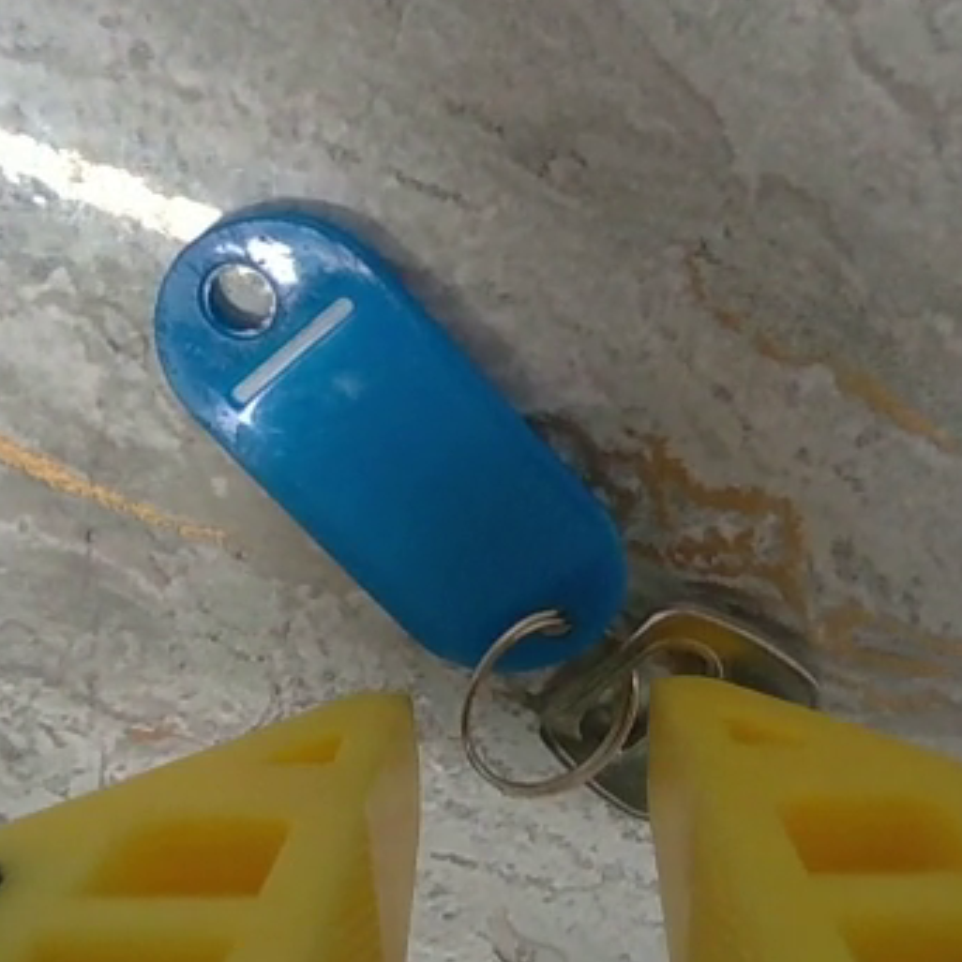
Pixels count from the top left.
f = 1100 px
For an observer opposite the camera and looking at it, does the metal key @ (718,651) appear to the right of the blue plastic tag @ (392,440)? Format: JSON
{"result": "no"}
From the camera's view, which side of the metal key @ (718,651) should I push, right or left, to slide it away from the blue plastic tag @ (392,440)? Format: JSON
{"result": "left"}
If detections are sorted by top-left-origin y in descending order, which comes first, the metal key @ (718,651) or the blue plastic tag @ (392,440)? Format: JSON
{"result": "the metal key"}
